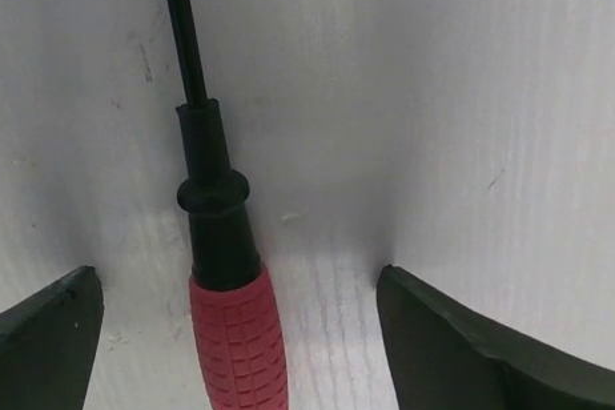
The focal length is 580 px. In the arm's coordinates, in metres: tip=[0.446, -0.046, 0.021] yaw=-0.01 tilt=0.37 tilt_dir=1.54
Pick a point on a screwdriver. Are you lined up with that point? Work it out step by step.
Screwdriver: at (234, 313)
Spot straight below the gripper: (241, 277)
Error right in the picture: about -0.001 m
Error up in the picture: about 0.001 m
Picture right, in the arm's axes = (cos(yaw), sin(yaw)) = (cos(-0.01), sin(-0.01)) = (1.000, -0.010)
Picture up, in the arm's axes = (-sin(yaw), cos(yaw)) = (0.010, 1.000)
Move = error right * picture right + error up * picture up = -0.001 * (1.000, -0.010) + 0.001 * (0.010, 1.000) = (-0.001, 0.001) m
Target = tip + move = (0.446, -0.046) + (-0.001, 0.001) = (0.445, -0.045) m
Distance to move = sqrt((-0.001)^2 + 0.001^2) = 0.001 m
Lined up (within 0.02 m)? 0.001 < 0.02, so yes
